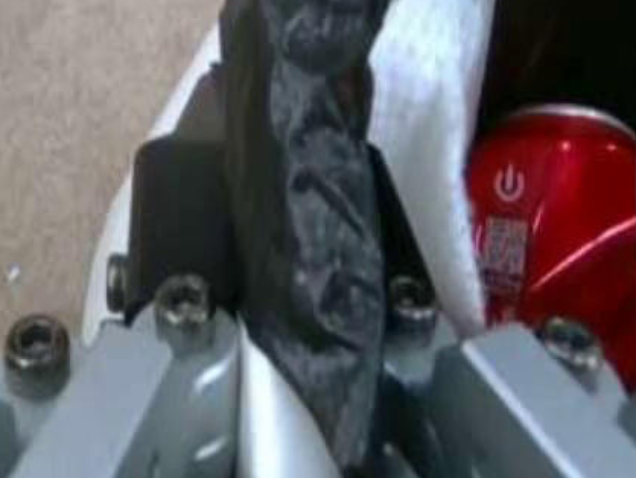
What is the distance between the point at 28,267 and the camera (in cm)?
43.8

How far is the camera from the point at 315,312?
0.090 m

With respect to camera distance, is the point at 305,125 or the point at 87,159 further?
the point at 87,159

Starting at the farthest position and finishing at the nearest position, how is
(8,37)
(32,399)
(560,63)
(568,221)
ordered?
(8,37) > (560,63) > (568,221) > (32,399)

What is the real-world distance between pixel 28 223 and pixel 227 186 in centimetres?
37.6

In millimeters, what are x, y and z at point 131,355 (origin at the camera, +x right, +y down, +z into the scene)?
(-21, 10, 82)

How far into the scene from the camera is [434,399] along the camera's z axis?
0.096m

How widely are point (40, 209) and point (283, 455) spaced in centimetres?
40.3

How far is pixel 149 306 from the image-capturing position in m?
0.096

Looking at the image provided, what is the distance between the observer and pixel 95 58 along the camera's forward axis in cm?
50.7

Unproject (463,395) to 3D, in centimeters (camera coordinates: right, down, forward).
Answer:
(1.6, 1.3, 9.1)

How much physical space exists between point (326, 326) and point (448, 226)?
2.57 inches

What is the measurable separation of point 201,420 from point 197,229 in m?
0.023

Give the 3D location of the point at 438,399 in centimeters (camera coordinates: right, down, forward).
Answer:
(1.4, 1.4, 9.5)

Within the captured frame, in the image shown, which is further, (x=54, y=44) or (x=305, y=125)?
(x=54, y=44)

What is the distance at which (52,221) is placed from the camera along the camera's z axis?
1.493 feet

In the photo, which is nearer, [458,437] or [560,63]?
[458,437]

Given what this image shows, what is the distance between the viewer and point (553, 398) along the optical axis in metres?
0.085

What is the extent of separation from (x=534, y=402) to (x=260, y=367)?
3.0cm

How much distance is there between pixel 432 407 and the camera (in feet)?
0.316

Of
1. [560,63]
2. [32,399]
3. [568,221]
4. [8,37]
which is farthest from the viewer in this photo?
[8,37]

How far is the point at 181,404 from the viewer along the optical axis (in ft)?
0.281

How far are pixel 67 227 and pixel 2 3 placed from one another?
13.0 cm
